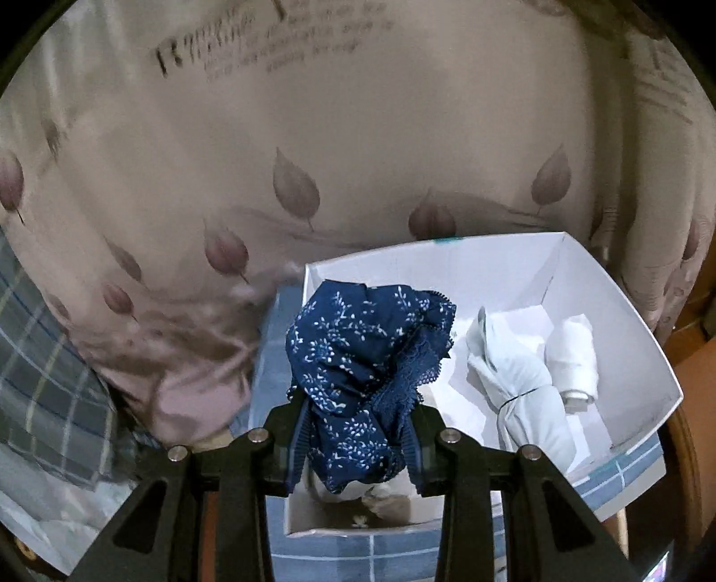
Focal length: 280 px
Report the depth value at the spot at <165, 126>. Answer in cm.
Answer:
18.6 cm.
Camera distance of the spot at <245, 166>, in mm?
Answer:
249 mm.
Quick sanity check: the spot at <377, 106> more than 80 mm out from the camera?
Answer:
Yes.
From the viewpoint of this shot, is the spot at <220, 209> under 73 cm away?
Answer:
Yes.
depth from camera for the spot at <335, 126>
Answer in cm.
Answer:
21.0 cm.
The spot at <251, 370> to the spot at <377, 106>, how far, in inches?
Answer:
20.0 in.
